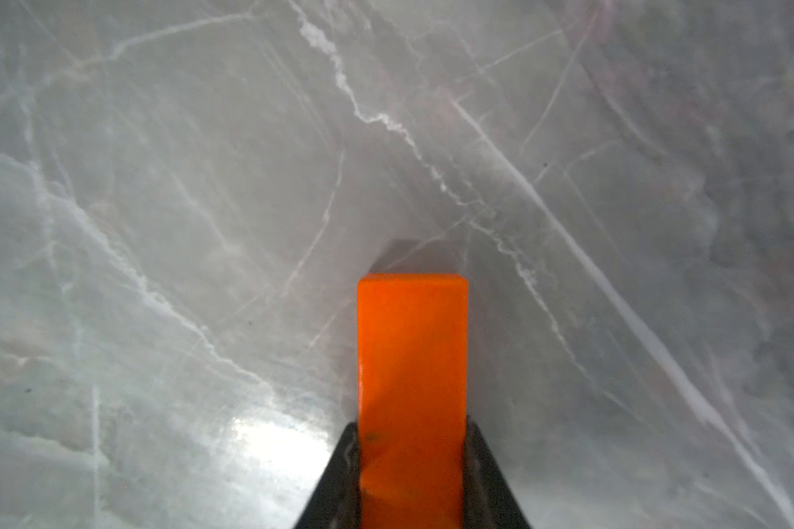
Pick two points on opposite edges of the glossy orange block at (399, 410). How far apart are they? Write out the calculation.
Physical span ≈ 2.7 cm
Edges: (358, 410), (465, 410)
Span in the image = 465 − 358 = 107 px
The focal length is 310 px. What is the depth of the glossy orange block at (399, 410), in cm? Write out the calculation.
Depth = focal length × physical span ÷ span in the image = 310 × 2.7 ÷ 107 = 7.8 cm
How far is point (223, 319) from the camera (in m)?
0.095
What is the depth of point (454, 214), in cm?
9.3
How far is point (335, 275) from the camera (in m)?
0.094
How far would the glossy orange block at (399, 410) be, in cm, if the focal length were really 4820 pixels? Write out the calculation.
Depth = focal length × physical span ÷ span in the image = 4820 × 2.7 ÷ 107 = 121.6 cm
